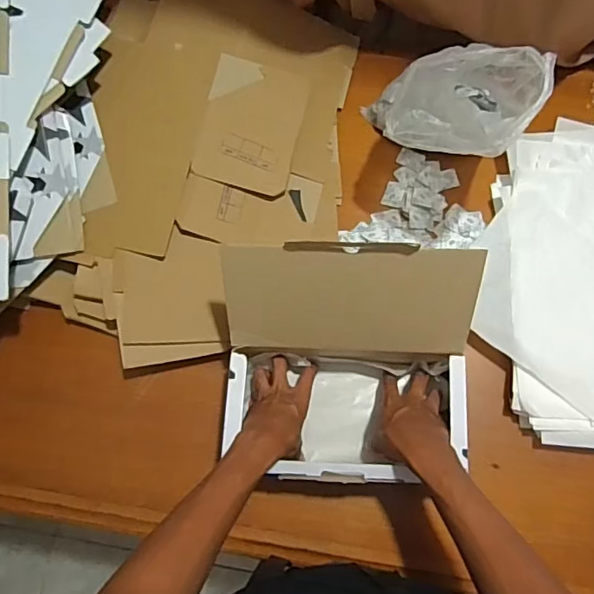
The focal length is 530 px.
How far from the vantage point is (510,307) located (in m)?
0.707

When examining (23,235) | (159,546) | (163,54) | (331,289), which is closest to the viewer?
(159,546)

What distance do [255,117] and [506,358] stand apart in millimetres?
477

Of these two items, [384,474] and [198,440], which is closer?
[384,474]

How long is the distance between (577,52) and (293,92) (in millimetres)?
406

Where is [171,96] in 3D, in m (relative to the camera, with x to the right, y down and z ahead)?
(-0.173, -0.277, 0.731)

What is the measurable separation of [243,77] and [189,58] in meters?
0.080

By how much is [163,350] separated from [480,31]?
61.5 cm

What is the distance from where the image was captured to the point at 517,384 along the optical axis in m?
0.672

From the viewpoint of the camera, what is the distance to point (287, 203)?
0.749 m

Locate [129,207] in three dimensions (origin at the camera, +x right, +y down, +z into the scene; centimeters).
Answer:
(-22.7, -12.1, 71.5)

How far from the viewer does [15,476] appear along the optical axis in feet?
2.438

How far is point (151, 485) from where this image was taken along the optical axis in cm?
70.9

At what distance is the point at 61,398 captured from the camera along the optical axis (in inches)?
30.39

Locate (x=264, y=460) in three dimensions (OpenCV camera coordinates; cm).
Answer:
(-3.3, 16.8, 54.2)

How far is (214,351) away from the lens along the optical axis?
2.328 feet

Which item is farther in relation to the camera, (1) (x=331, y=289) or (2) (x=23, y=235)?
(2) (x=23, y=235)

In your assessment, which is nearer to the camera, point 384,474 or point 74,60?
point 384,474

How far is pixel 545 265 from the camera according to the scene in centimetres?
72.0

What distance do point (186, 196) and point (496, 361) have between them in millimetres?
468

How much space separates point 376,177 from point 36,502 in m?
0.650

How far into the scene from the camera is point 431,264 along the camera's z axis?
550 mm

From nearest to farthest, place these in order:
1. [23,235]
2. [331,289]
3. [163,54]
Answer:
1. [331,289]
2. [23,235]
3. [163,54]
